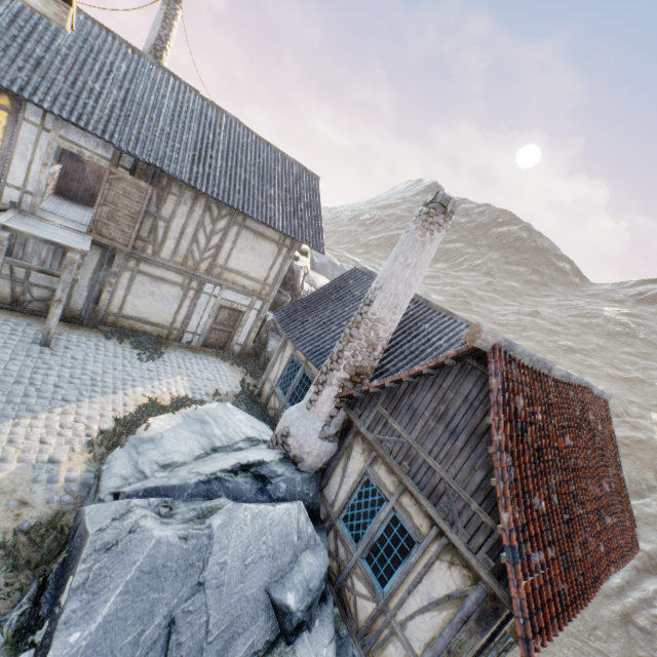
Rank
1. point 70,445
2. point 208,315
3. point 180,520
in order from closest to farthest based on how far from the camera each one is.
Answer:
point 180,520
point 70,445
point 208,315

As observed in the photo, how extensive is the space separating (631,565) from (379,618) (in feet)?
92.8

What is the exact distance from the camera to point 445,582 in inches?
203

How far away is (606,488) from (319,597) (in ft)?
23.0

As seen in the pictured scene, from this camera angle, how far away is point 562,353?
5281 cm

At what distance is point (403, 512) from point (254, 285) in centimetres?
1025

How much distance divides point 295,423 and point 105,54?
491 inches

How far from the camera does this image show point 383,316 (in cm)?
708

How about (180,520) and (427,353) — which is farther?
(427,353)

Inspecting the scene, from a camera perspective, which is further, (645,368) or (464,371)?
(645,368)

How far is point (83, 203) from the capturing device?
549 inches

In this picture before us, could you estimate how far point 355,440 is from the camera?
724cm

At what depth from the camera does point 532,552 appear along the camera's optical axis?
4.54 m

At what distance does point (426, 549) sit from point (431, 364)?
3.08 meters

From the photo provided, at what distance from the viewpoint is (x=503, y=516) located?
4402mm

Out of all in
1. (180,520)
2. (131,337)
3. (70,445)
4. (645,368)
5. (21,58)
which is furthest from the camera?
(645,368)

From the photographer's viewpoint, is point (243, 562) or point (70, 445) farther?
point (70, 445)

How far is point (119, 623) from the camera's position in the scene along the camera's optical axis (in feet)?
12.7

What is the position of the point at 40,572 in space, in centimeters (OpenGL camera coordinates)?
(-424, -359, -484)

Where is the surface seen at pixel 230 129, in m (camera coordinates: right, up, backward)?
(-3.81, 7.71, -12.76)

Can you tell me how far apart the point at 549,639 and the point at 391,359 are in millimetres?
5601

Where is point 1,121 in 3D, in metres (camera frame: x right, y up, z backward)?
(-8.29, 5.24, -8.33)

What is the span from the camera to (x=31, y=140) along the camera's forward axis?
8727 mm
